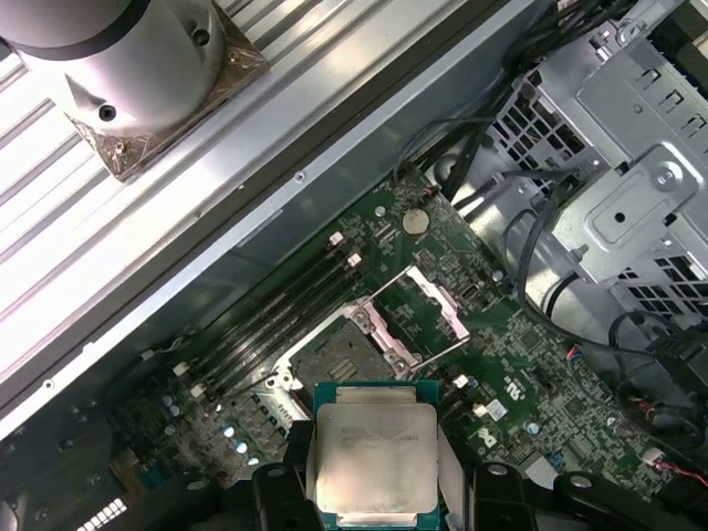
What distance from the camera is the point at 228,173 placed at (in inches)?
14.37

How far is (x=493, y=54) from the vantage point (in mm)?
260

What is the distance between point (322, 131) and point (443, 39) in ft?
0.218

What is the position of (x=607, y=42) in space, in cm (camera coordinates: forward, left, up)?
(25.1, -14.8, 13.2)

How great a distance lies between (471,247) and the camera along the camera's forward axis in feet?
1.092

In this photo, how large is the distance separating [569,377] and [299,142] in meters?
0.265

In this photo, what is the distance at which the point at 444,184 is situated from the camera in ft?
1.138

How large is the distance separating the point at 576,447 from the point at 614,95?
24.2 centimetres

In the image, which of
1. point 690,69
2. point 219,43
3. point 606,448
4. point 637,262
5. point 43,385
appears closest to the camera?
point 43,385

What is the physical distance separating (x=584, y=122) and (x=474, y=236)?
108mm

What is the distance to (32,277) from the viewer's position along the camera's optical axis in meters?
0.364

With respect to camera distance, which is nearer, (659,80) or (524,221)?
(659,80)

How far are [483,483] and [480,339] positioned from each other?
0.757ft

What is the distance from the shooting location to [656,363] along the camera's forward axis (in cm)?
31.9

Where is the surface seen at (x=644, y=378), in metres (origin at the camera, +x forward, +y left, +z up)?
(0.328, -0.222, -0.082)

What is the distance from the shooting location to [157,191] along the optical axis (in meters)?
0.367

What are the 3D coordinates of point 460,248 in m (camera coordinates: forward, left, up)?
(0.333, -0.083, 0.017)

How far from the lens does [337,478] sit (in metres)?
0.153

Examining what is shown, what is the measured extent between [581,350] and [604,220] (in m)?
0.127

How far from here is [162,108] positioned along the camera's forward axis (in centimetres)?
33.8

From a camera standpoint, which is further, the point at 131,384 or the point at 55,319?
the point at 55,319

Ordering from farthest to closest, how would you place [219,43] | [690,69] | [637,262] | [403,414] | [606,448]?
[219,43], [606,448], [637,262], [690,69], [403,414]
